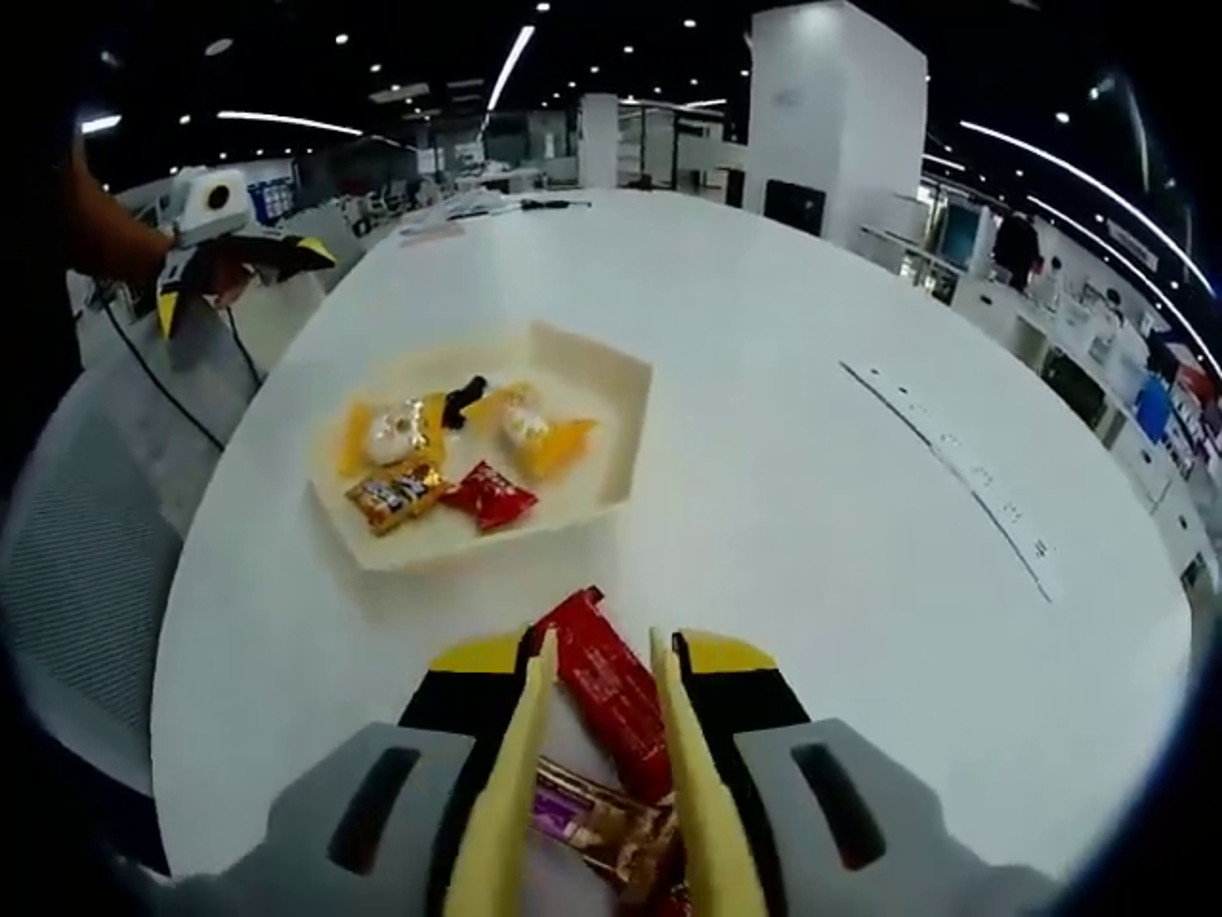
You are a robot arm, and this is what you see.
[request] Before I do anything, I need to know how wide the red snack packet at (485,495) is.
[reply] Roughly 25mm.
